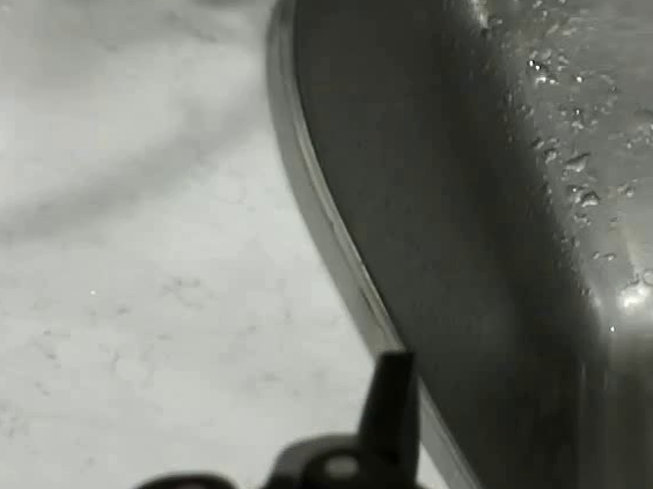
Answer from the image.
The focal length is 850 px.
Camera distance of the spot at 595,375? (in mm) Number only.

301

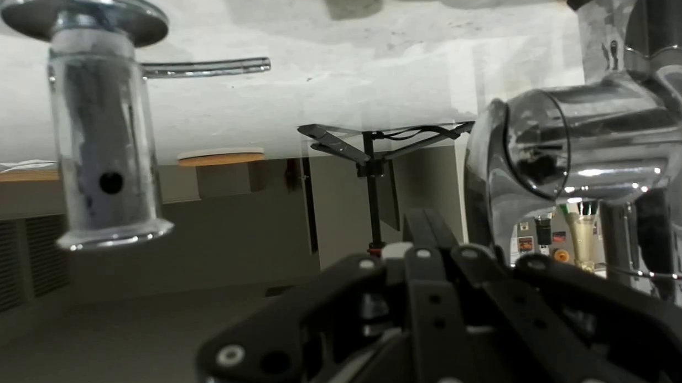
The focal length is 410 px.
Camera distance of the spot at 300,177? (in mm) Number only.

6148

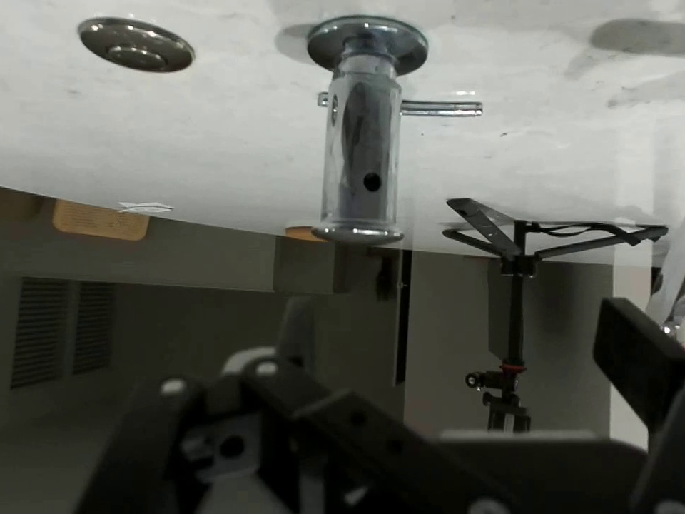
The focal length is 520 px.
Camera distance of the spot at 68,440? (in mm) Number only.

4744

